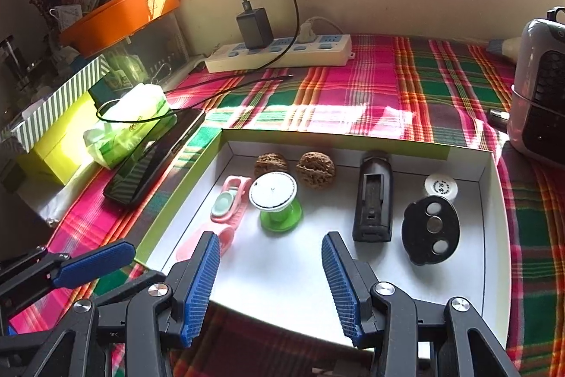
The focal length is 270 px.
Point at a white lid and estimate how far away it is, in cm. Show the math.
Position in the image: (273, 190)
Opposite edges: (249, 191), (296, 191)
Size in the image = 296 - 249 = 47 px
True size ≈ 3.3 cm
Distance = focal length · true size / size in the image = 270 · 3.3 / 47 = 19.0 cm
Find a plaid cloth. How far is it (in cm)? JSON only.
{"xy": [403, 87], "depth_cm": 28.4}
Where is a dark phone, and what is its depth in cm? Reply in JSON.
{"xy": [137, 175], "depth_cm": 28.6}
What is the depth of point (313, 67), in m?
0.371
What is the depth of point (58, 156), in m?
0.330
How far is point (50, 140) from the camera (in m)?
0.310
